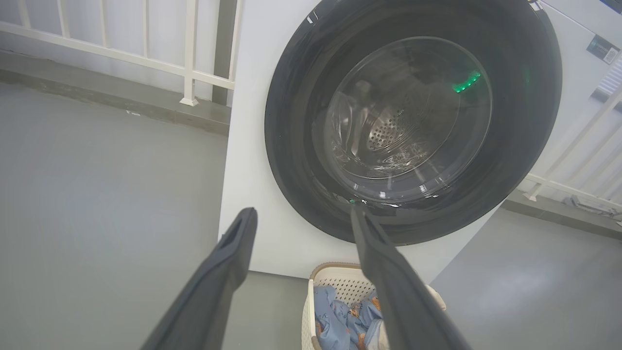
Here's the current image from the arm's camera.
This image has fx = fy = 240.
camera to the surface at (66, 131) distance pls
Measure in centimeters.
83.5 centimeters.
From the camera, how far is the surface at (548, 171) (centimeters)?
129.0 centimeters.
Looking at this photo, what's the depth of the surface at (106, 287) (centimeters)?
47.2 centimeters.
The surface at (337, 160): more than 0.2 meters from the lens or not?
Yes.
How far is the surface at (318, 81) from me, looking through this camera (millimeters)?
354 millimeters.
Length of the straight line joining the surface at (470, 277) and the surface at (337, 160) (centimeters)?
75.0 centimeters.
